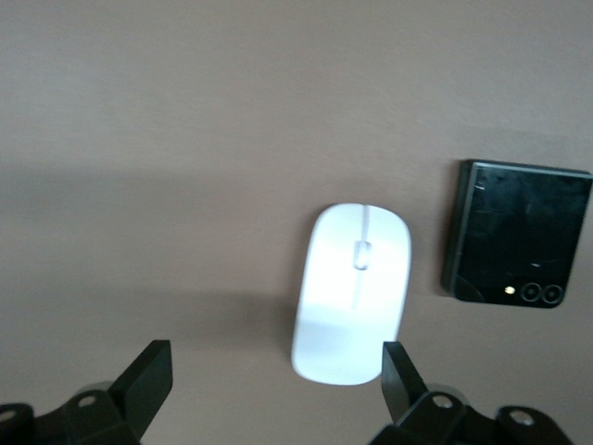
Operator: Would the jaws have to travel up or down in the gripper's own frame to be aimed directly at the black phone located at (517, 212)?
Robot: Up.
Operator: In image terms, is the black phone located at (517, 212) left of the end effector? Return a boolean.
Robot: False
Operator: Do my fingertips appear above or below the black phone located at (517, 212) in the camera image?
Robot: Below.
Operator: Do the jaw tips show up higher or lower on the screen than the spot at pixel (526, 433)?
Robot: Higher.
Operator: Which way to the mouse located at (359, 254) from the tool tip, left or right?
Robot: Right.
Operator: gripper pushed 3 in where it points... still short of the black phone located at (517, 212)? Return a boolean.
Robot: False
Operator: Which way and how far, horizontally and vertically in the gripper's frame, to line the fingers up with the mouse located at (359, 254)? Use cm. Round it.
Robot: Right 4 cm, then up 5 cm.
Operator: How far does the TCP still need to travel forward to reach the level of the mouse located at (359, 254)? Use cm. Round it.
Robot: 3 cm.
